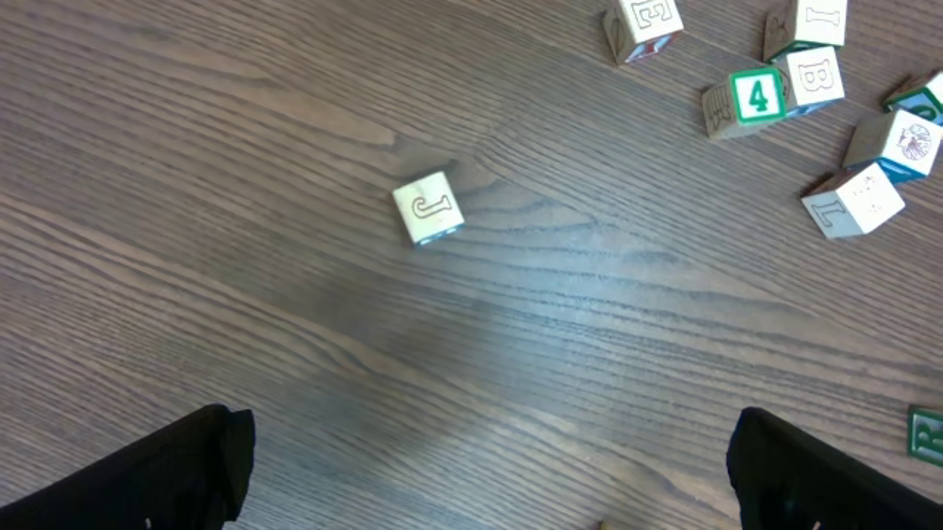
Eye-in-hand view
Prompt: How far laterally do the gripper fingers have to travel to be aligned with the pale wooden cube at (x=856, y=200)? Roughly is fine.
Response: Roughly 22 centimeters to the right for the pale wooden cube at (x=856, y=200).

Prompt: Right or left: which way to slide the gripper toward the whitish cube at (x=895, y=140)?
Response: Right.

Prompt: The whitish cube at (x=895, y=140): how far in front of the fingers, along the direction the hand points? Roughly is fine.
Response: 21 centimeters forward.

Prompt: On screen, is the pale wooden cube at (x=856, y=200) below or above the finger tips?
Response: In the image, the pale wooden cube at (x=856, y=200) is above the finger tips.

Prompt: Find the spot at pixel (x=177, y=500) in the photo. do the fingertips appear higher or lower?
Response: The fingertips are higher in the photo.

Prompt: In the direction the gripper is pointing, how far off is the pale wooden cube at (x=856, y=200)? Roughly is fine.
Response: Estimated 19 centimeters.

